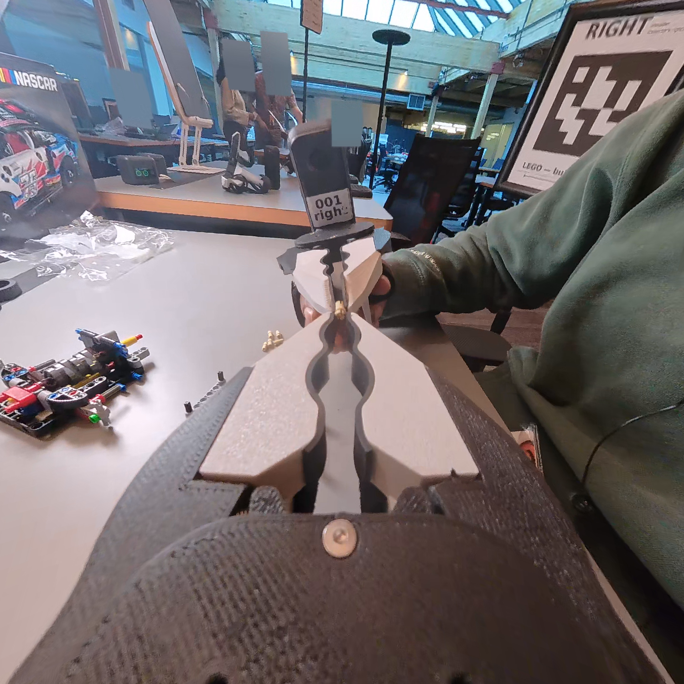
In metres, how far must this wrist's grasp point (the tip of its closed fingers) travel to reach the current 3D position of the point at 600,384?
0.230

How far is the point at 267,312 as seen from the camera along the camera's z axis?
400 millimetres

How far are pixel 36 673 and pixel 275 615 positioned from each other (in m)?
0.033

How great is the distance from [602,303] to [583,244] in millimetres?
98

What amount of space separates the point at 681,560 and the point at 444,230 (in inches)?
155.24

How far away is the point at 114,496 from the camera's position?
187 millimetres

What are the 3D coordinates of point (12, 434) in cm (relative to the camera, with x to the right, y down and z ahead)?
(-24.6, 6.9, 21.4)

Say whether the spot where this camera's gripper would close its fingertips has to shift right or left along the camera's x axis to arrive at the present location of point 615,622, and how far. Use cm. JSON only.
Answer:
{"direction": "right", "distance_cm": 4.2}

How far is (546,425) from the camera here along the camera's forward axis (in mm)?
261

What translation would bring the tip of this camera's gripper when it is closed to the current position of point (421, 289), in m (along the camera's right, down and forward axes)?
(0.103, -0.054, 0.219)

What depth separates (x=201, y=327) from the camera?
352 mm

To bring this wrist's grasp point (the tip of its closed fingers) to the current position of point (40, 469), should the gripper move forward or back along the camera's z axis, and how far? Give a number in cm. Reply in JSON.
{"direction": "forward", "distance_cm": 4.3}

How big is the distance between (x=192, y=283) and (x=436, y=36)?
7.117 metres

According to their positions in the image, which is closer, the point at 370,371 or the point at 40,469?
the point at 370,371

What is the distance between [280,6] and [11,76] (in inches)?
274.32

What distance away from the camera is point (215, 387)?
0.865 feet

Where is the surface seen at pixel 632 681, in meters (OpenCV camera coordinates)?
(0.040, 0.047, 0.039)

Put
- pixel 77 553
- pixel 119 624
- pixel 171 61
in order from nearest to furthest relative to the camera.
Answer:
pixel 119 624
pixel 77 553
pixel 171 61

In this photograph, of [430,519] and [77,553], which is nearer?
[430,519]

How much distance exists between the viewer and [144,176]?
0.734 m

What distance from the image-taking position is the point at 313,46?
16.031 feet

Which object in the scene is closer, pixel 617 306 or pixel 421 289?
pixel 617 306

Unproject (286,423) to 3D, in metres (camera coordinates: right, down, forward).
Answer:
(-0.015, 0.022, 0.076)

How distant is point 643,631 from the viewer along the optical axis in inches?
6.51

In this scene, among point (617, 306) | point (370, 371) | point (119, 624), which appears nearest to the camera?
point (119, 624)

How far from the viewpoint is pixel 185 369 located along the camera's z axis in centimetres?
29.0

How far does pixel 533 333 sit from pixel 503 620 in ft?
7.517
